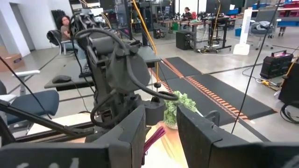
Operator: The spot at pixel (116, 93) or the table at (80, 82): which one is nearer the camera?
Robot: The spot at pixel (116, 93)
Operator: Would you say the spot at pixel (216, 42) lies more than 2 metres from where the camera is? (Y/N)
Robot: Y
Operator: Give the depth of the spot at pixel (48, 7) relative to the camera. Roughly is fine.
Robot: 5.2 metres
